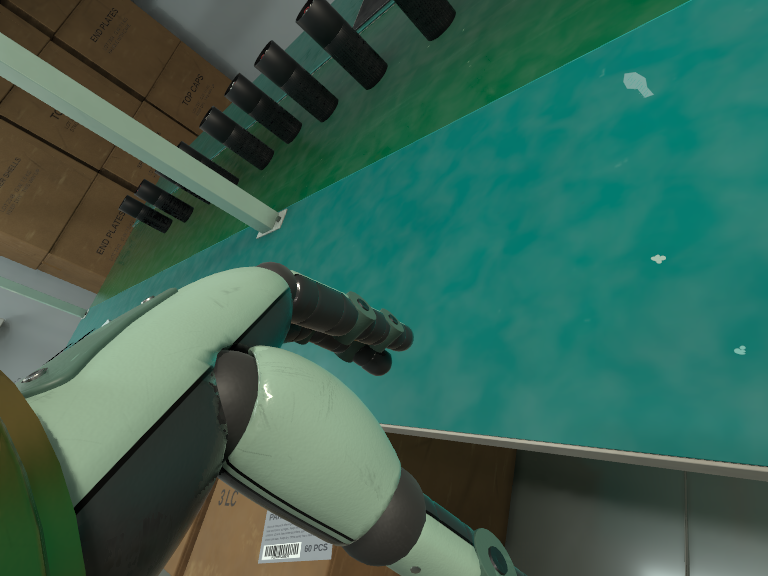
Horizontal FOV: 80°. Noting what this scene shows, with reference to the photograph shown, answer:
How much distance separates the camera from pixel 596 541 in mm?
921

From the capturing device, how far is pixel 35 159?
2.326 meters

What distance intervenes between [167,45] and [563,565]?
3351 mm

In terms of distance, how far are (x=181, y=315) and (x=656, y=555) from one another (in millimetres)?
1055

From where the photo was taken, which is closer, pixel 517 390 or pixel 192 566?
pixel 517 390

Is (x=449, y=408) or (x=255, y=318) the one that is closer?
(x=255, y=318)

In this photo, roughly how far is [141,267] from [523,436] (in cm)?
171.2

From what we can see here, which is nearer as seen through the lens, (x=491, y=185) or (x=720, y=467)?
(x=720, y=467)

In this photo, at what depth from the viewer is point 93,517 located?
0.163 ft

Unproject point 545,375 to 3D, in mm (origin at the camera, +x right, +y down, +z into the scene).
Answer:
(116, 63, 329)

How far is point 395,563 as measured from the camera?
0.089 metres

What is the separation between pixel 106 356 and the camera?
6.5 cm

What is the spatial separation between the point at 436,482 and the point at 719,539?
49.5cm

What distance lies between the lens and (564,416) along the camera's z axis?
305 millimetres

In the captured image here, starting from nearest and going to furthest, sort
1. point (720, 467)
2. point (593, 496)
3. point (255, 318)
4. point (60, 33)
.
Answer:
point (255, 318)
point (720, 467)
point (593, 496)
point (60, 33)

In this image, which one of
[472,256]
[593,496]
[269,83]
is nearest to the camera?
[472,256]

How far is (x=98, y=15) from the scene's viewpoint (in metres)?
2.632

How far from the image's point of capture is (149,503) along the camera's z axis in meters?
0.055

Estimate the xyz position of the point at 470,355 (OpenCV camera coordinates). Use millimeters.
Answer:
(73, 57, 387)

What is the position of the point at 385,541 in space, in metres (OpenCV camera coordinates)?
(0.000, 0.046, 0.083)

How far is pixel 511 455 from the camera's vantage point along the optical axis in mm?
1105

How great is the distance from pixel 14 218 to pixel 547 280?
106.64 inches

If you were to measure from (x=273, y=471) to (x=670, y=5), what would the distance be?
1.693 feet
